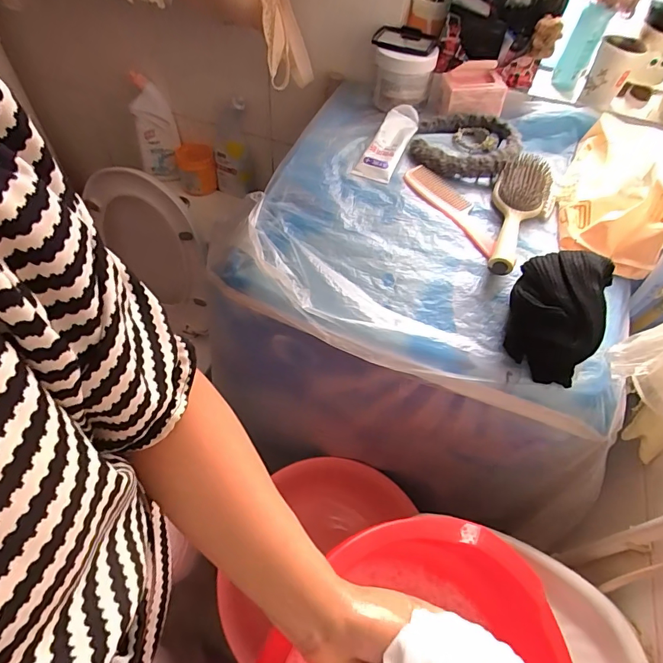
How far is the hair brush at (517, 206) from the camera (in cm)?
58.1
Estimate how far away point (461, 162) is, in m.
0.638
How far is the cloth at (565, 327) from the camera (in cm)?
50.0
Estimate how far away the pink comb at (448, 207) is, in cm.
60.5
